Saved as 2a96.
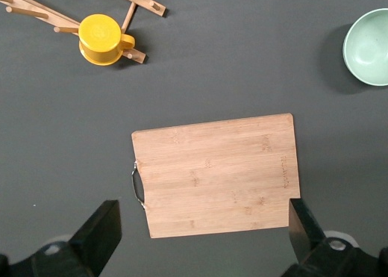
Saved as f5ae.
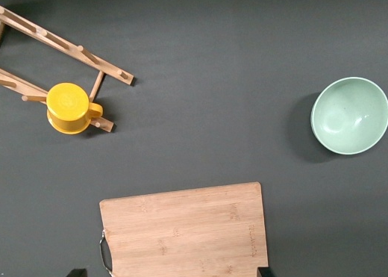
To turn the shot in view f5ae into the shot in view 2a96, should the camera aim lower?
Yes.
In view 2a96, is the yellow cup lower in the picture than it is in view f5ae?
No.
